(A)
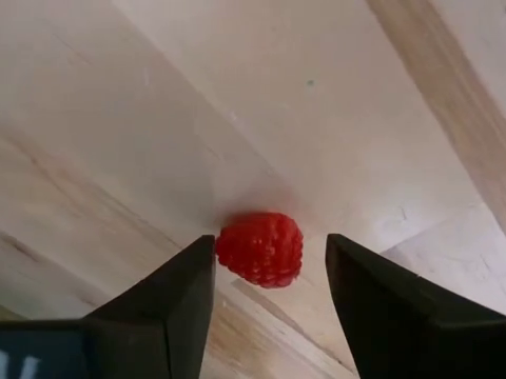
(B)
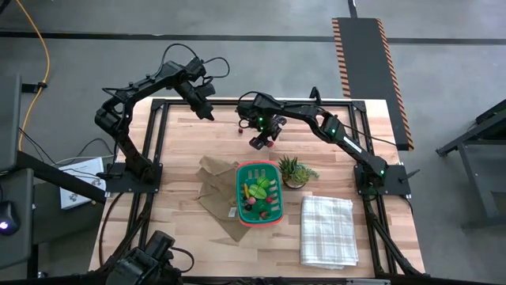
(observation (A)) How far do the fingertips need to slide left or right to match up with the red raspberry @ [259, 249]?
left: 0.2 inches
